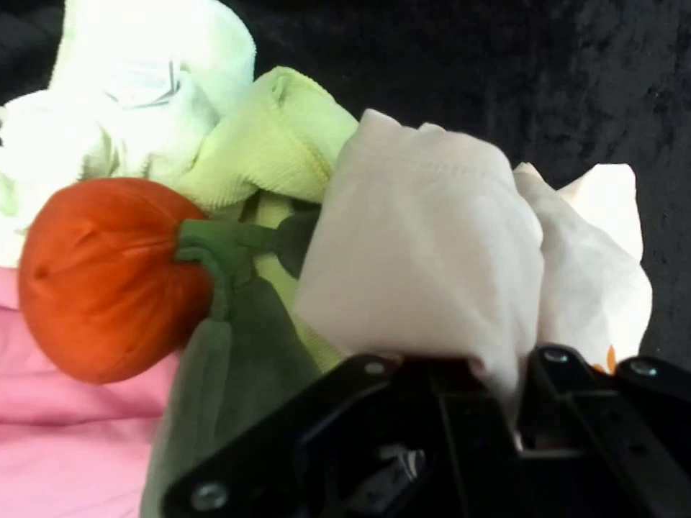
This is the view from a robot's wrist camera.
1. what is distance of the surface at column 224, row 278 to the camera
0.216 metres
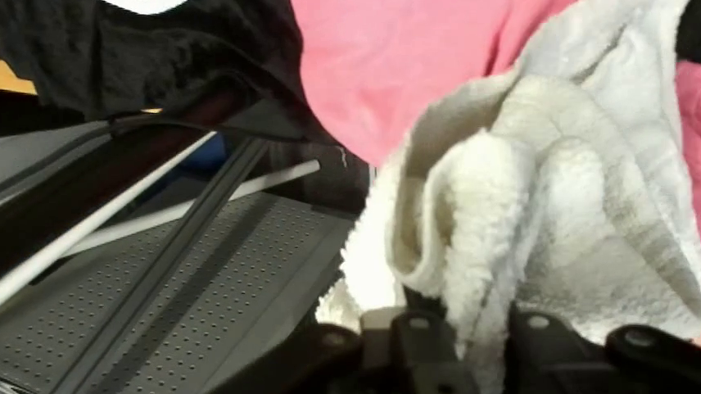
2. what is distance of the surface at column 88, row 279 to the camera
1.264 metres
